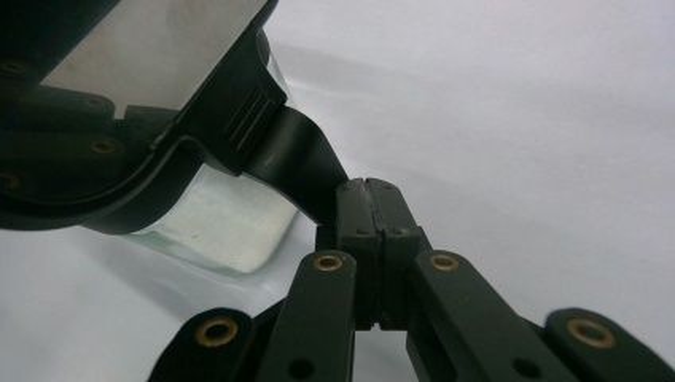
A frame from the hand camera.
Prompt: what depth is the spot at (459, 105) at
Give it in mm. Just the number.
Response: 151

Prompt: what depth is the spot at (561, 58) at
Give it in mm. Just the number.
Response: 149

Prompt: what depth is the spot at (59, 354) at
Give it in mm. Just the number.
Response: 148

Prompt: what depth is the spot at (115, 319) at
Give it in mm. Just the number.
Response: 148

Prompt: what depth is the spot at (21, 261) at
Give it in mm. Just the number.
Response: 174

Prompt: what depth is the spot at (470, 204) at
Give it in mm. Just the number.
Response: 132

